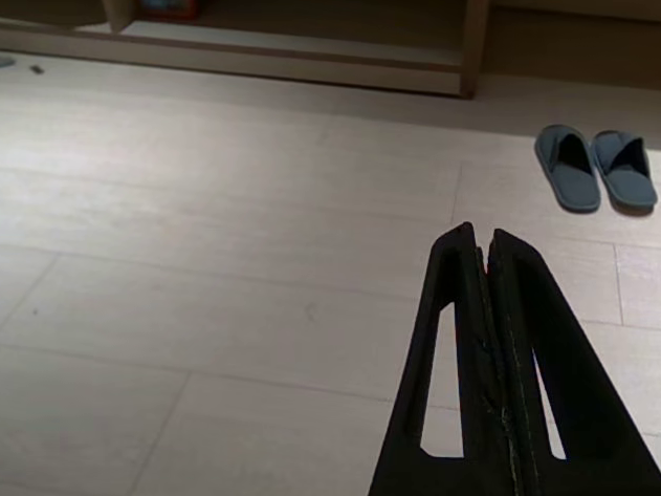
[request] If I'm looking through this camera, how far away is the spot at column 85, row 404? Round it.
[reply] About 37 in.
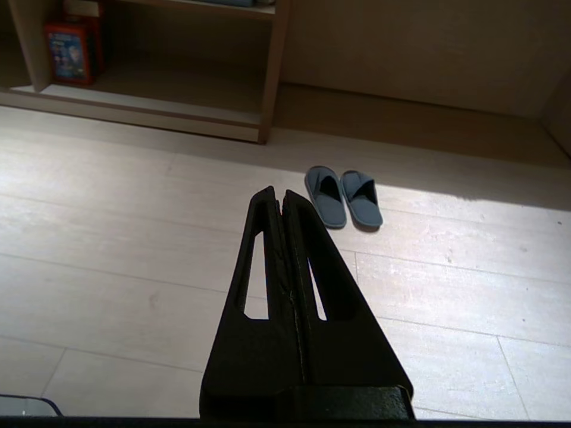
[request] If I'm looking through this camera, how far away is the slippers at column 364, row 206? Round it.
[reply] About 46 in.
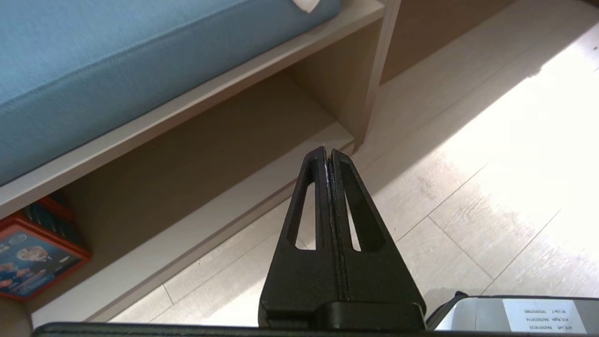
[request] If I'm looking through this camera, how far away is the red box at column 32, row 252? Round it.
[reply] About 21 in.
